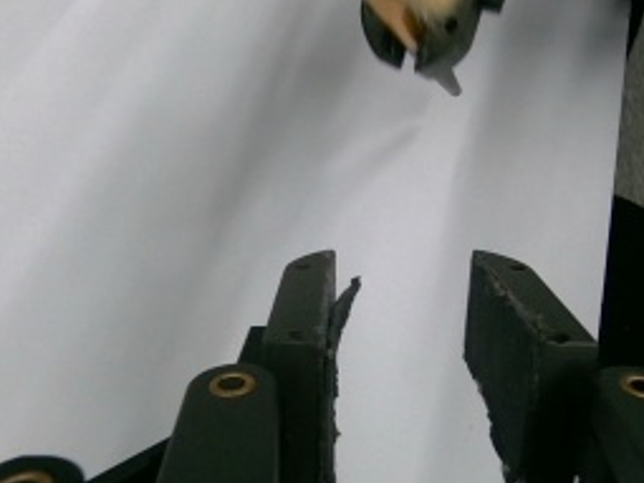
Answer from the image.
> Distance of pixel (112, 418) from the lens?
19.5 cm.
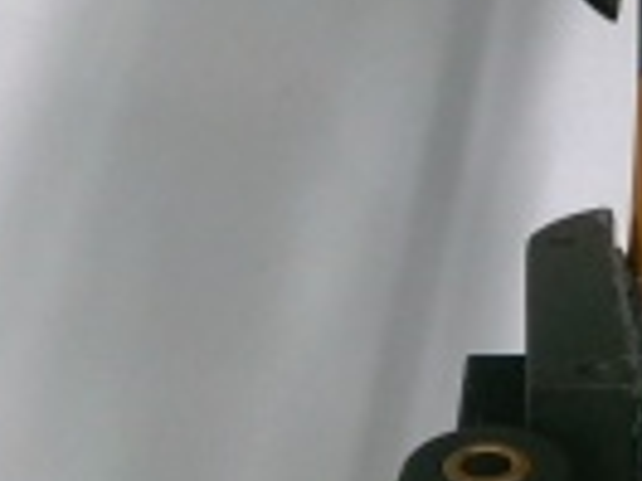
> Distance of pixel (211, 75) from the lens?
22.3 cm.
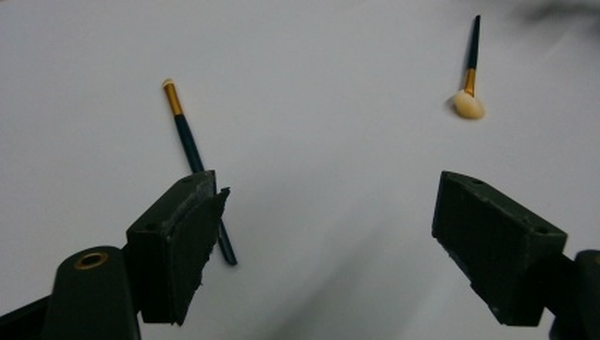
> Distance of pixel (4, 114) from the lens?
20.0 cm.
